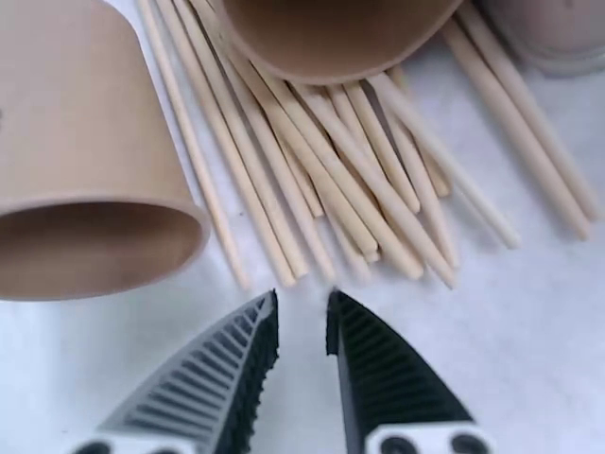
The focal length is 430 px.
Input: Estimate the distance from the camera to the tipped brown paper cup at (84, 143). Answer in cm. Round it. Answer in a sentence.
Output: The camera is 10 centimeters from the tipped brown paper cup at (84, 143).
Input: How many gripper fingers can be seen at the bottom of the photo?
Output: There are two gripper fingers.
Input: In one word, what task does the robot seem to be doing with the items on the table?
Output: Tidying
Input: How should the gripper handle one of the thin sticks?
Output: Pinch it gently across its width.
